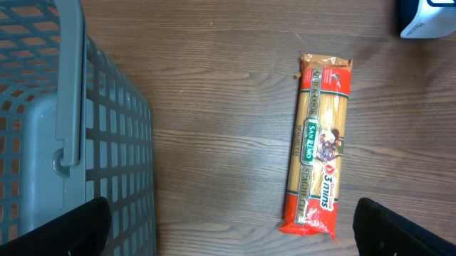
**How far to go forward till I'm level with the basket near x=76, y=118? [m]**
In the pointing direction, the distance still to close between the jaws and the basket near x=76, y=118 is 0.080m.

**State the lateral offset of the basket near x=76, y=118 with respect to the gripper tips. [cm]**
Measured sideways from the fingers, the position of the basket near x=76, y=118 is 10.9cm left.

